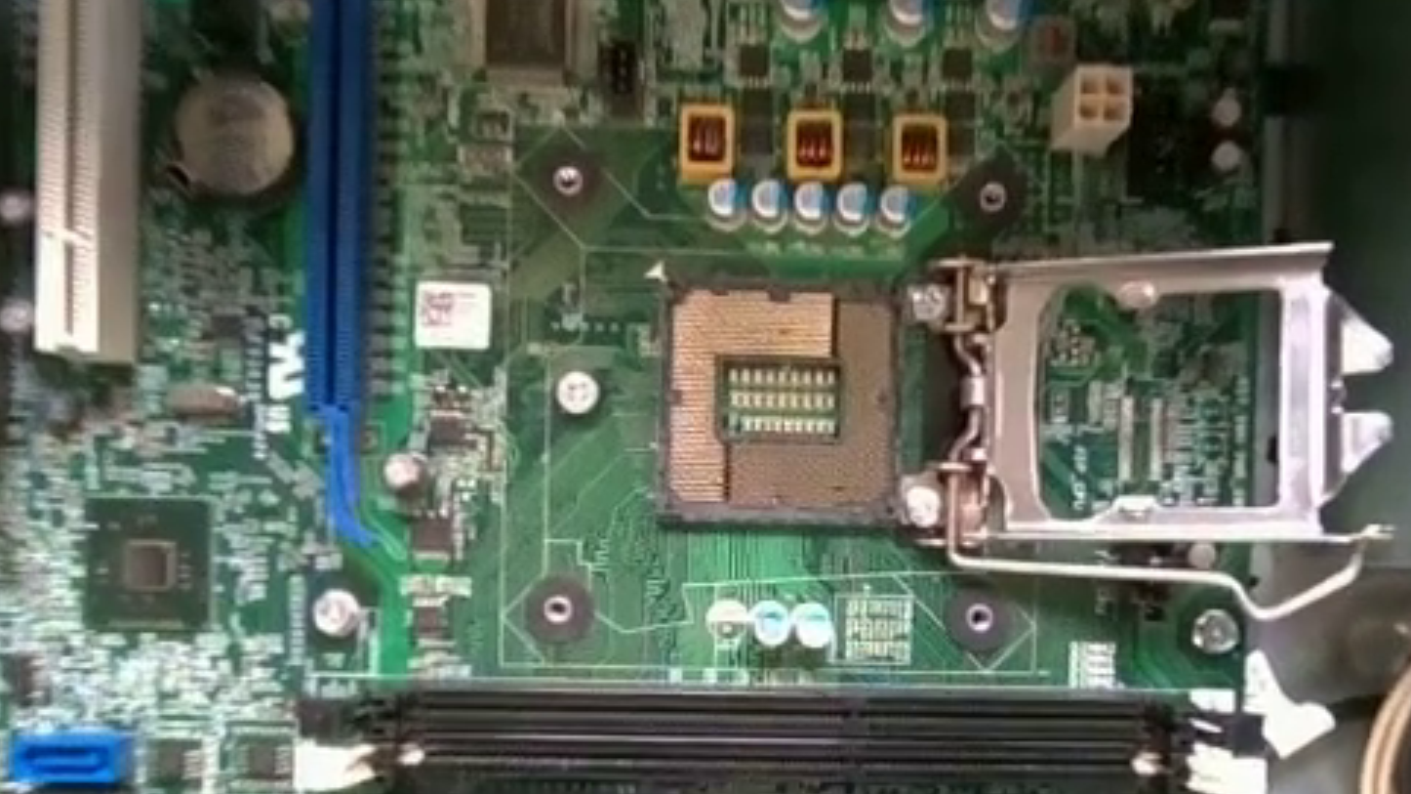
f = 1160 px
Which way should the motherboard at [420, 364] slide to get farther from the centre of the photo, left or right? Return JSON. Answer: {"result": "left"}
To move the motherboard at [420, 364] toward the middle of the image, do I slide it left or right? Return JSON. Answer: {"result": "right"}
